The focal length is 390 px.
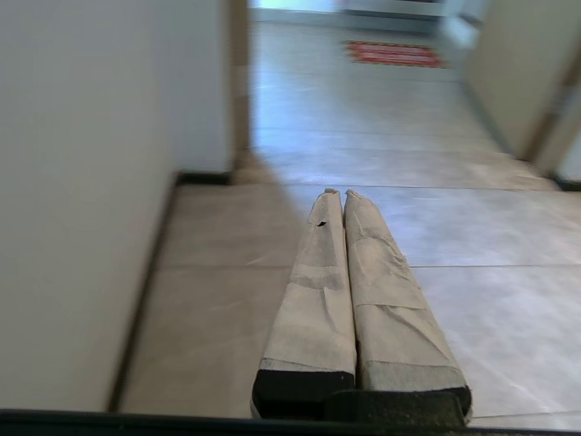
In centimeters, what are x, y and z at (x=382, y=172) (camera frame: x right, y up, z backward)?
(34.5, 17.1, -147.7)

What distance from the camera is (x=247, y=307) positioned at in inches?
38.86

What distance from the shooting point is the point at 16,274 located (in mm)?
476

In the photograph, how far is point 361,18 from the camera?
2857 mm

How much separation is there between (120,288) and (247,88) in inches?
31.78

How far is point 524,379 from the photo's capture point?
0.873 metres

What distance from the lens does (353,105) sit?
75.31 inches

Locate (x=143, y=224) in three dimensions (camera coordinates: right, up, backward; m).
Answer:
(-0.363, -0.018, -0.977)

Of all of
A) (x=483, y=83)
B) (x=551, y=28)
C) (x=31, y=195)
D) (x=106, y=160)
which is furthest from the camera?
(x=483, y=83)

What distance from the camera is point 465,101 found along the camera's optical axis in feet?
6.653

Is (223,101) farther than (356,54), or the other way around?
(356,54)

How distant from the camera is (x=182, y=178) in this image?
4.421 ft

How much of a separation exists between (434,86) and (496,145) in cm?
64.3

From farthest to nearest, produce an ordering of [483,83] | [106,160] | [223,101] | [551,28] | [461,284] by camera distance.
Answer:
[483,83] → [551,28] → [223,101] → [461,284] → [106,160]

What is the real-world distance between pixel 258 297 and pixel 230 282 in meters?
0.089

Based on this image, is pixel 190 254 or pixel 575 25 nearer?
pixel 190 254

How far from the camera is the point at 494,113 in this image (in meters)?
1.823

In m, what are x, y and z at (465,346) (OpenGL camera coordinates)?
(0.423, -0.312, -0.933)

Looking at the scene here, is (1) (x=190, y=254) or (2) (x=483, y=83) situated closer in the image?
(1) (x=190, y=254)

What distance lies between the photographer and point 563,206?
137.2cm

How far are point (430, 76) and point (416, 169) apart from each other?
106.4 cm

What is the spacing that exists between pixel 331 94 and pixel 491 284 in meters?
1.274

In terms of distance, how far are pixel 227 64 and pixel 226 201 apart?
419 mm
